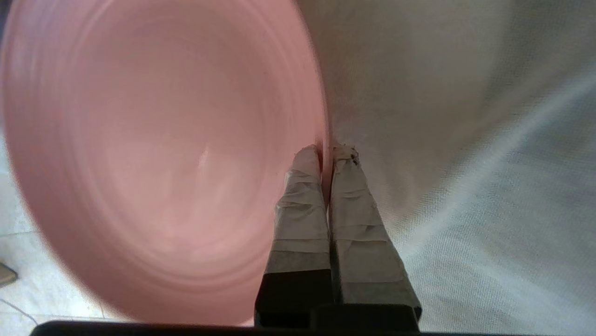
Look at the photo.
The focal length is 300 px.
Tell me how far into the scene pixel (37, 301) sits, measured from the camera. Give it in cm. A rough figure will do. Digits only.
118
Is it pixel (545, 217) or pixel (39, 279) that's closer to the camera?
pixel (545, 217)
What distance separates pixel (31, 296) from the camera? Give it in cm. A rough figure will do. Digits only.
119
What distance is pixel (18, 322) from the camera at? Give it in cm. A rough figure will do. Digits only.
126
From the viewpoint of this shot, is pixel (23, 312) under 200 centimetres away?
yes
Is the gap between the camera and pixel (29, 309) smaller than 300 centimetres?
yes
